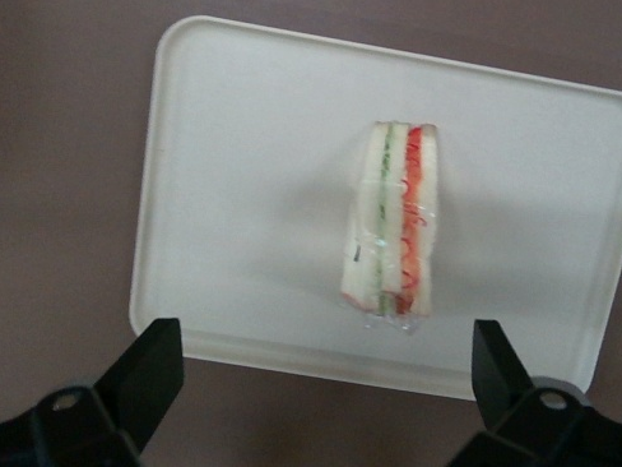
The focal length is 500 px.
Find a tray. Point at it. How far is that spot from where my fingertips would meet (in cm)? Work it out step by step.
Where the fingertips would meet: at (331, 325), depth ~ 16.3 cm
Tray: at (237, 186), depth ~ 38.1 cm
Ahead = object depth - fingertip depth = 38.1 - 16.3 = 21.8 cm
Right of the fingertips ~ -8.8 cm
Down from the fingertips ~ -3.7 cm
Total distance = sqrt(ahead**2 + right**2 + down**2) = sqrt(21.8**2 + (-8.8)**2 + (-3.7)**2) = 23.8 cm
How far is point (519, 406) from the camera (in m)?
0.10
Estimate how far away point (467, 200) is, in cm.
38.5
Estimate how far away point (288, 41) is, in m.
0.36
